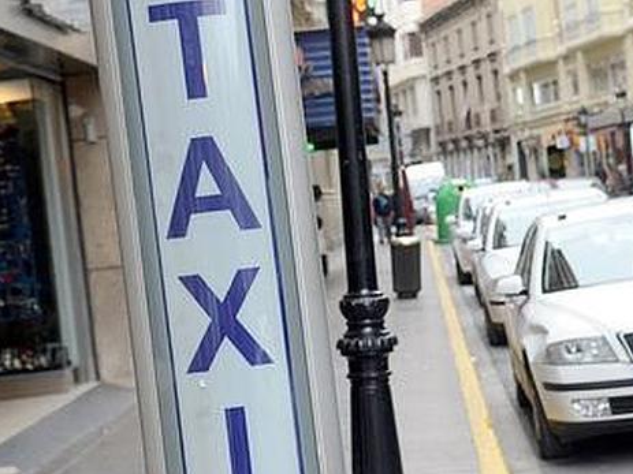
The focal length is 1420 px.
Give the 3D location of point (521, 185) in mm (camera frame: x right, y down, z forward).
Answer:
(4236, -1073, 29290)

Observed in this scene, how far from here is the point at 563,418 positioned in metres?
8.34

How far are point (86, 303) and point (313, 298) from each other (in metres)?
10.2

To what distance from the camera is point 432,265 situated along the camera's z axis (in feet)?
99.7

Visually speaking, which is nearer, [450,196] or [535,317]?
[535,317]

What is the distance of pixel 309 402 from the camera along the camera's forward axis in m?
3.74

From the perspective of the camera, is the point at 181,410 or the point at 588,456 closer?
the point at 181,410

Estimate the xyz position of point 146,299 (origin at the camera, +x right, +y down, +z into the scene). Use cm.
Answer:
(-44, 16, 368)

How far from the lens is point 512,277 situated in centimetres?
978

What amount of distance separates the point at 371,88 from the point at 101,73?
1975 cm

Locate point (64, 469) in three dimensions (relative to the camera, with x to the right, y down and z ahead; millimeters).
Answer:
(-1667, 1540, 9460)

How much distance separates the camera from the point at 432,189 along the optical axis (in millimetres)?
60314

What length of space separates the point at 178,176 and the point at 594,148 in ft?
207

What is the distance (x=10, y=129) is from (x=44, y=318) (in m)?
1.80

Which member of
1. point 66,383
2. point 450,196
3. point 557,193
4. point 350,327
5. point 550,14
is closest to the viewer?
point 350,327

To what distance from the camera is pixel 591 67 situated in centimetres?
7016

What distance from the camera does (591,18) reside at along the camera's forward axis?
6674 centimetres

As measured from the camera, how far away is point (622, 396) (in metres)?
8.17

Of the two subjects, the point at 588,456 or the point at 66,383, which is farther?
the point at 66,383

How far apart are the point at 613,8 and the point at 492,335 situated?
52.3 meters

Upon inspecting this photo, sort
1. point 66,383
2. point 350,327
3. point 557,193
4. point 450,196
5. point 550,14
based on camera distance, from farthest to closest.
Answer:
point 550,14 > point 450,196 > point 557,193 > point 66,383 > point 350,327

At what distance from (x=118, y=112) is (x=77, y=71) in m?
10.4

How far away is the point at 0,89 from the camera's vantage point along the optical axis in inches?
518
